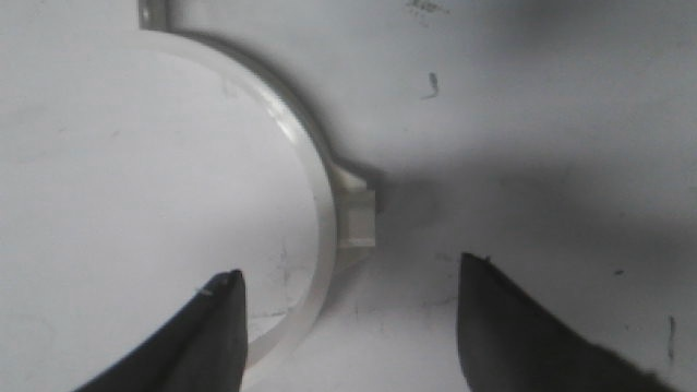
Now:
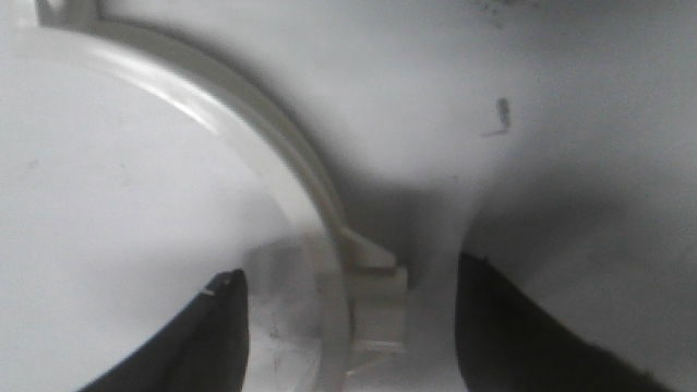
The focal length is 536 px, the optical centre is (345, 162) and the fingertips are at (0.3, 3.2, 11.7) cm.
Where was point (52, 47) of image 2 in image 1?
[146, 42]
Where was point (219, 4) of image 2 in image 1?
[246, 19]
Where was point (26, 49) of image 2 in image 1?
[130, 43]
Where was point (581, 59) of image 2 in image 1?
[481, 46]
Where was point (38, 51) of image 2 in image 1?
[137, 45]
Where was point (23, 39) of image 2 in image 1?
[128, 37]
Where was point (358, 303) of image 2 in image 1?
[342, 212]
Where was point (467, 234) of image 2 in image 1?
[417, 170]
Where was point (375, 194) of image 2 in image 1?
[353, 144]
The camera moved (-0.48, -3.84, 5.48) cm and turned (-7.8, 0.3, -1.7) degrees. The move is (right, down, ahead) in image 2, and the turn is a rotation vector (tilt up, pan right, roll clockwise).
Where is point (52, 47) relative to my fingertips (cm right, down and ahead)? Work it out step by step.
Match in image 1: (146, 42)
Lens distortion: small
Corrected for the turn = (146, 42) rotated by (7.8, -0.3, 1.7) degrees = (139, -44)
Shift in y = -44 - 47 = -91 px
Pixels from centre = -44 - 162 = -206 px
Depth = (focal length * move down - pixels from centre * move ahead) / shift = (536 * (-3.84) - (-206) * 5.48) / (-91) = (-2058.24 - (-1128.88)) / (-91) = -929.36 / (-91) = 10.2 cm
Right of the camera = (x - centre x) * depth / focal length = (52 - 345) * 10.2 / 536 = -5.6 cm
Down from the camera = (y - centre y) * depth / focal length = (47 - 162) * 10.2 / 536 = -2.2 cm
Offset = (right, down, depth) - fingertips = (-5.6, -2.2, 10.2) - (0.3, 3.2, 11.7) = (-5.9, -5.4, -1.5) cm
Between the fingers? no
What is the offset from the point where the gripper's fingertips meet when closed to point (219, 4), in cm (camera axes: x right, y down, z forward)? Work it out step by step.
Match in image 1: (246, 19)
Lens distortion: small
Corrected for the turn = (246, 19) rotated by (7.8, -0.3, 1.7) degrees = (244, -66)
Shift in y = -66 - 4 = -70 px
Pixels from centre = -66 - 162 = -228 px
Depth = (focal length * move down - pixels from centre * move ahead) / shift = (536 * (-3.84) - (-228) * 5.48) / (-70) = (-2058.24 - (-1249.44)) / (-70) = -808.8 / (-70) = 11.6 cm
Right of the camera = (x - centre x) * depth / focal length = (219 - 345) * 11.6 / 536 = -2.7 cm
Down from the camera = (y - centre y) * depth / focal length = (4 - 162) * 11.6 / 536 = -3.4 cm
Offset = (right, down, depth) - fingertips = (-2.7, -3.4, 11.6) - (0.3, 3.2, 11.7) = (-3.0, -6.6, -0.1) cm
Between the fingers? no
